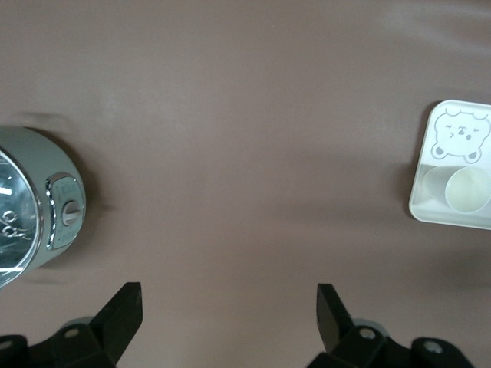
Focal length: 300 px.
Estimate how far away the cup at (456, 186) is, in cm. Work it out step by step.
True size: about 6.9 cm
Edges: (456, 167), (456, 211)
Apparent size = 211 - 167 = 44 px
Distance from the camera = focal length * true size / apparent size = 300 * 6.9 / 44 = 47.0 cm
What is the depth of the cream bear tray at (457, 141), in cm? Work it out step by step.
True size: about 22.2 cm
Edges: (448, 224), (463, 102)
Apparent size = sqrt((463 - 448)^2 + (224 - 102)^2) = 123 px
Distance from the camera = focal length * true size / apparent size = 300 * 22.2 / 123 = 54.1 cm
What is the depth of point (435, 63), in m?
0.510
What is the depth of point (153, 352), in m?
0.607
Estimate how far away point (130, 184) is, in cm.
54.3
